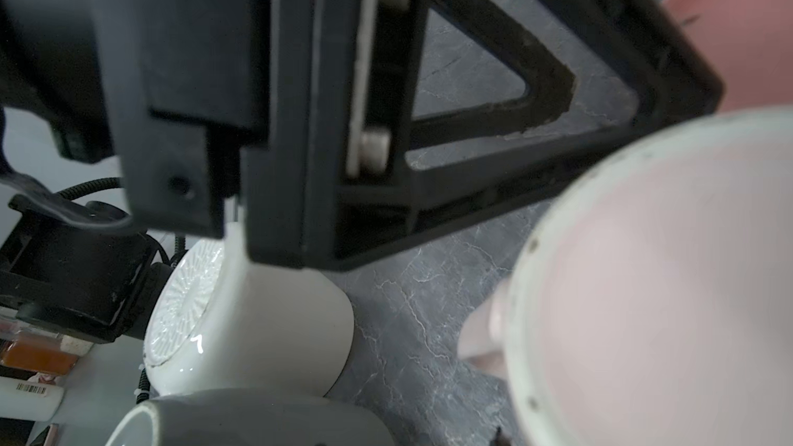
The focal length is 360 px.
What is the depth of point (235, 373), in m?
0.17
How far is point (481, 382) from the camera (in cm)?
16.3
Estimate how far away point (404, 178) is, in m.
0.07
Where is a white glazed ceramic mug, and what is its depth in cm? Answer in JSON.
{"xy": [248, 324], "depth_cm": 16.9}
